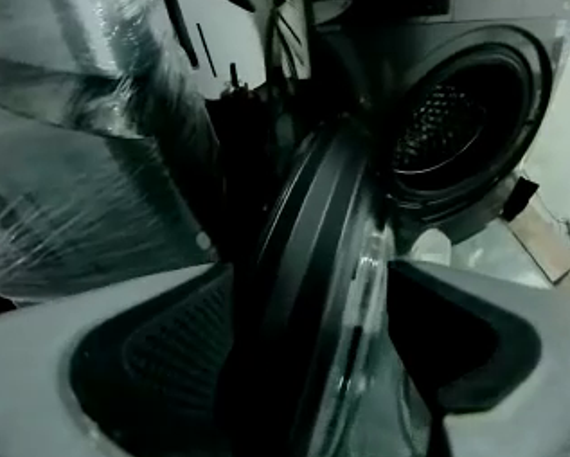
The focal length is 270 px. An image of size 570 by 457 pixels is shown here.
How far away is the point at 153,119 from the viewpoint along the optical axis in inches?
17.23

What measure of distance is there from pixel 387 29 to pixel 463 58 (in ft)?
0.507

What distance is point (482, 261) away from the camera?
2.703ft

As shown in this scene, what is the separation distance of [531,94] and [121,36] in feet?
2.651

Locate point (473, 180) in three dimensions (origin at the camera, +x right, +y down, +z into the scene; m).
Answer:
(0.498, -0.096, 0.619)

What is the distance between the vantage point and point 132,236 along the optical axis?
495mm

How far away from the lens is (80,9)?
0.247m

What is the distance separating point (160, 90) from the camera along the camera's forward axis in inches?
17.49

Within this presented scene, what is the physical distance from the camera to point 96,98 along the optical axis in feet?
1.100

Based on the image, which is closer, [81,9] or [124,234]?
[81,9]

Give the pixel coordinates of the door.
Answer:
(320,202)

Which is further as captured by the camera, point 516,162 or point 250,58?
point 250,58

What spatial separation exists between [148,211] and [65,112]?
217 millimetres

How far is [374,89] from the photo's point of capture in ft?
1.104

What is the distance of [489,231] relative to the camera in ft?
2.831

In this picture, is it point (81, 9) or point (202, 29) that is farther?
point (202, 29)

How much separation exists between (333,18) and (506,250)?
3.254ft

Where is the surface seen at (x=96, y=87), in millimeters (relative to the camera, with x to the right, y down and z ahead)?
(-289, -185, 325)
